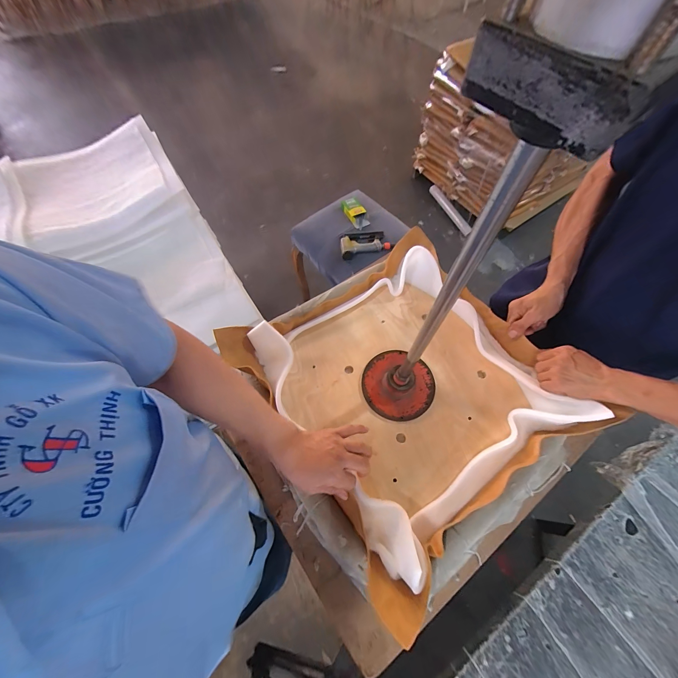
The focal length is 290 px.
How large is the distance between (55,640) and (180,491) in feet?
0.35

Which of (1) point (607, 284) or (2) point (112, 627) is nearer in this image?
(2) point (112, 627)

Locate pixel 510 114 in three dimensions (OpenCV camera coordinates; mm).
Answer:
(81, -105, 137)

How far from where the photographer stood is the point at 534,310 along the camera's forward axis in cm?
57.0

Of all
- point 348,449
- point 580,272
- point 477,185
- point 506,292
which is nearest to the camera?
point 348,449

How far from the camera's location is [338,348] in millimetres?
645

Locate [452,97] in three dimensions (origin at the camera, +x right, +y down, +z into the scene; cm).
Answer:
(72.0, -152.5, 185.0)

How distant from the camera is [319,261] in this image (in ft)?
4.59

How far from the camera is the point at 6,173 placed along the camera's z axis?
112.9cm

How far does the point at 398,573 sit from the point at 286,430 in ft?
0.86

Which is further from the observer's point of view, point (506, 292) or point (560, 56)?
point (506, 292)

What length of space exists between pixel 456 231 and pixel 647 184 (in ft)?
6.70

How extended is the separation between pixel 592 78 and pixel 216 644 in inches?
19.30

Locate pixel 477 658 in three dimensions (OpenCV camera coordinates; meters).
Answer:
(0.317, 0.730, 0.667)

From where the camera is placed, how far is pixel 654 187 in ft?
1.44

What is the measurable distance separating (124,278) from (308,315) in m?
0.38

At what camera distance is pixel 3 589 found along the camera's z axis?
0.461 ft

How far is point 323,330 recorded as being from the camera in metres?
0.68

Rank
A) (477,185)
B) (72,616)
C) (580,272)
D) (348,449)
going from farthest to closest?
(477,185)
(580,272)
(348,449)
(72,616)

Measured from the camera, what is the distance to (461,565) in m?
0.51

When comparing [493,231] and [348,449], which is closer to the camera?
[493,231]

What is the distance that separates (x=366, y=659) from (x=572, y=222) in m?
0.84

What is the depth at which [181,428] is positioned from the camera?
27.9 cm
